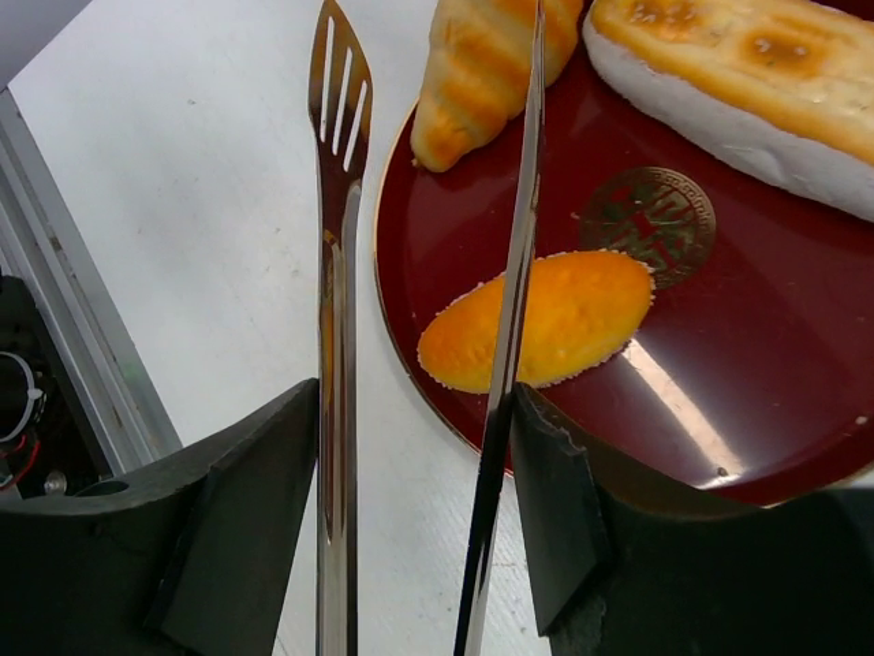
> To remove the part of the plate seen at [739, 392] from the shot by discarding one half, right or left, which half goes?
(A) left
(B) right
(B)
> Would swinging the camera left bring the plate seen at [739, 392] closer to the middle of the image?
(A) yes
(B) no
(B)
